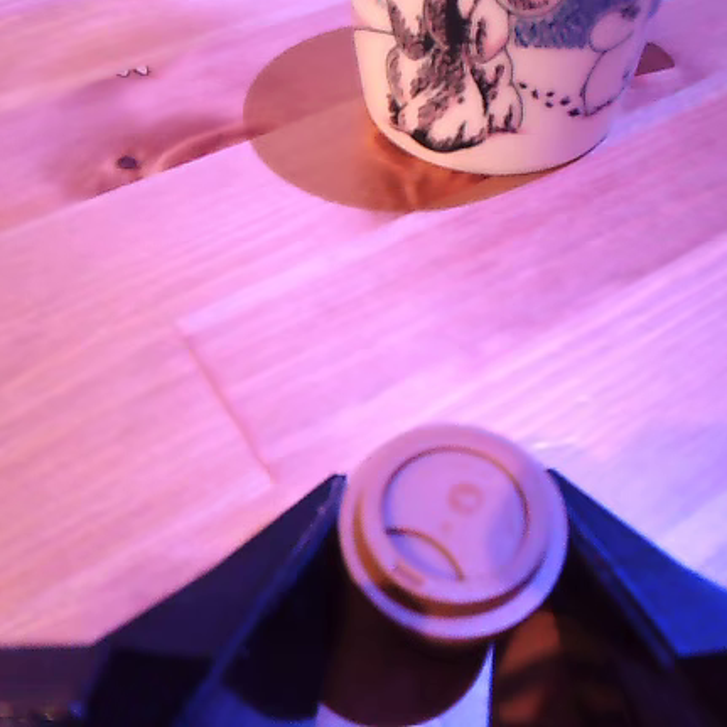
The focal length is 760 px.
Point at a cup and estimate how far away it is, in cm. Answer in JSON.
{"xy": [451, 520], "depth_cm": 10.3}
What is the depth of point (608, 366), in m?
0.158
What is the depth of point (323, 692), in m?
0.118
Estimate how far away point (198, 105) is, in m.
0.211
